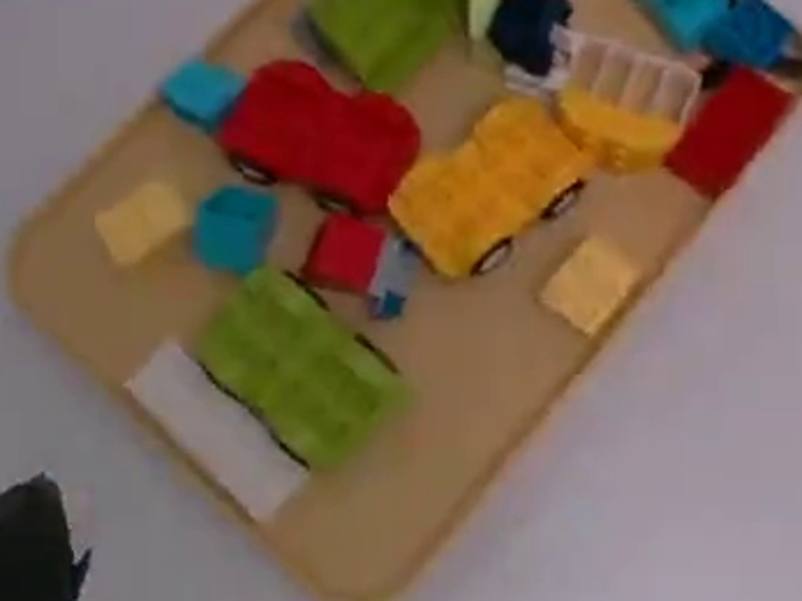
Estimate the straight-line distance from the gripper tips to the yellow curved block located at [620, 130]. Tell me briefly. The gap is 14.5 inches.
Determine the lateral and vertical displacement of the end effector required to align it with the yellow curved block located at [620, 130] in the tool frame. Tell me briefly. You'd move 2.6 inches right and 3.7 inches down.
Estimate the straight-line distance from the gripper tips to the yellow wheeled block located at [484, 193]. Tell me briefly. The gap is 13.8 inches.
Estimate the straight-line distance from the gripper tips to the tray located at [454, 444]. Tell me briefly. The gap is 13.6 inches.
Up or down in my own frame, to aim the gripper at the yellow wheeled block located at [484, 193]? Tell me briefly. You'd move down.
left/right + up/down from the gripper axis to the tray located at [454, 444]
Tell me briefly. Move the gripper 0.6 inches left and 8.8 inches down.
